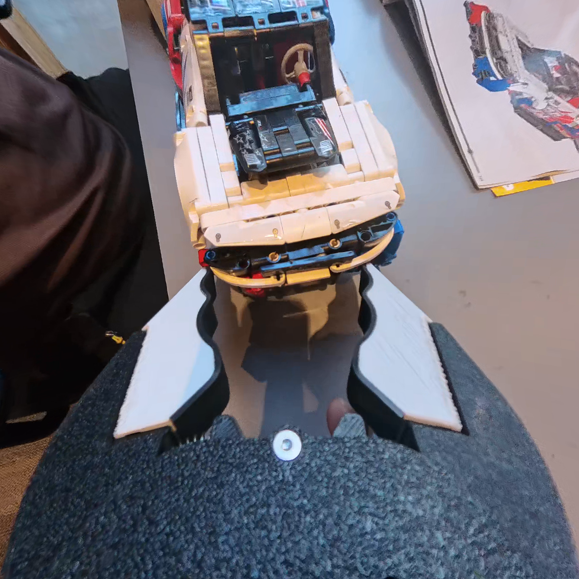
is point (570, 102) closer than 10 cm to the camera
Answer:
no
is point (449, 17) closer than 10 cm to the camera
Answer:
no
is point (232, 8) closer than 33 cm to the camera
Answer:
yes
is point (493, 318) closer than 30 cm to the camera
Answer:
yes
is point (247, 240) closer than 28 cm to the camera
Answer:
yes
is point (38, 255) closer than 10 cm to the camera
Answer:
no
